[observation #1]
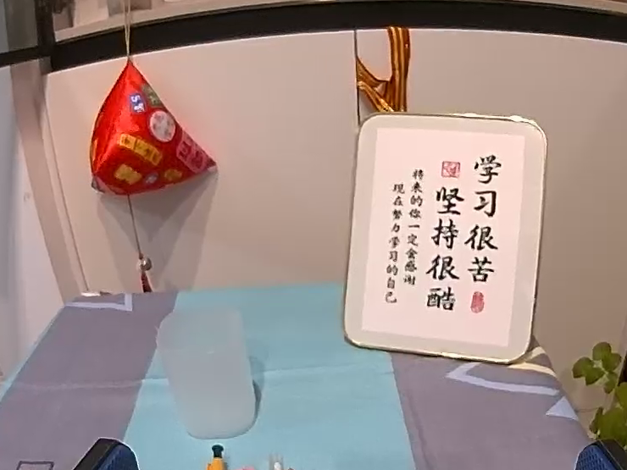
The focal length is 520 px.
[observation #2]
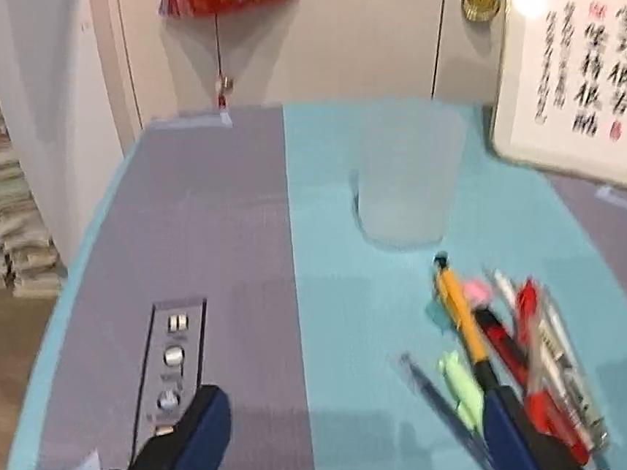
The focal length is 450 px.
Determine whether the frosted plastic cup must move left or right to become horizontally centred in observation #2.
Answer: left
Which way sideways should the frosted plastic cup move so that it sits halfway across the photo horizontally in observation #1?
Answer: right
